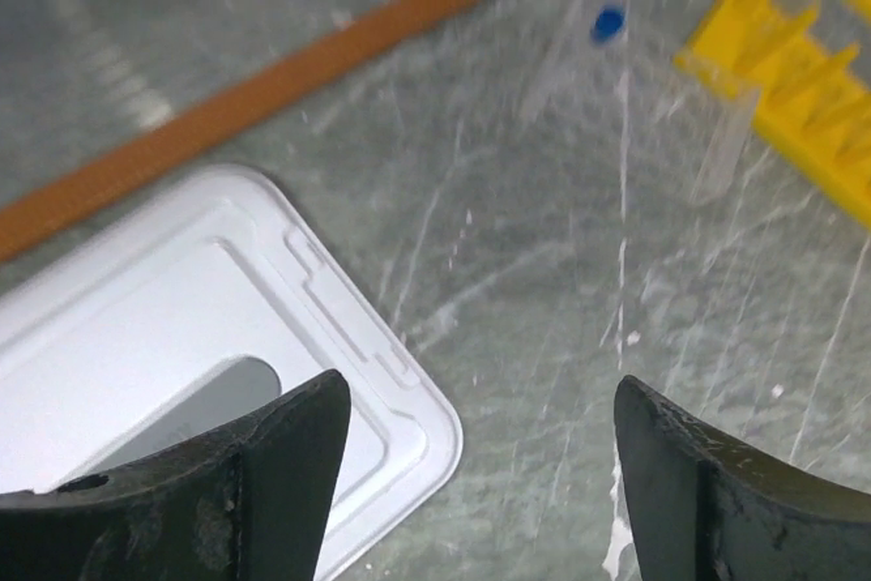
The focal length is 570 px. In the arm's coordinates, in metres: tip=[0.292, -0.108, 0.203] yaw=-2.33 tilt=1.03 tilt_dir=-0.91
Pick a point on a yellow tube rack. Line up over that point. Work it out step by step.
Yellow tube rack: pixel (825, 120)
Going straight down, the gripper lands at: (418, 384)
Offset right in the image ≈ 0.258 m
Offset up in the image ≈ 0.176 m
Image right, in the arm's axes = (cos(yaw), sin(yaw)) = (cos(-2.33), sin(-2.33)) = (-0.688, -0.725)
Image up, in the arm's axes = (-sin(yaw), cos(yaw)) = (0.725, -0.688)
Move = offset right × image right + offset up × image up = 0.258 × (-0.688, -0.725) + 0.176 × (0.725, -0.688) = (-0.050, -0.308) m
Goal = tip + move = (0.292, -0.108) + (-0.050, -0.308) = (0.242, -0.416) m
Length of the move = √((-0.050)² + (-0.308)²) = 0.312 m
Lined up to begin with (within 0.02 m)? 0.312 ≥ 0.02, so no
